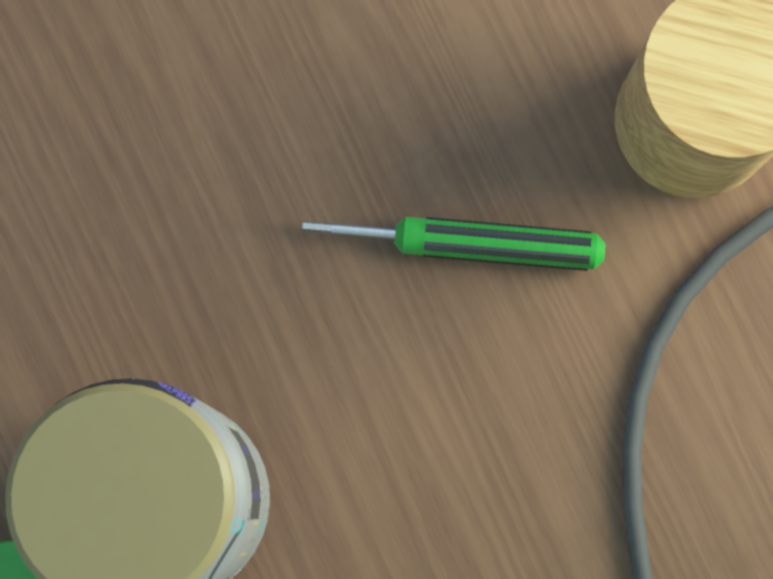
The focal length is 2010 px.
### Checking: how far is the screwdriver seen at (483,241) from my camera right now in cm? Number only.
67.4

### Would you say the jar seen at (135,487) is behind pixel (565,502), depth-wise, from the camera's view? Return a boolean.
False

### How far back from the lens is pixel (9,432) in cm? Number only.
67.9

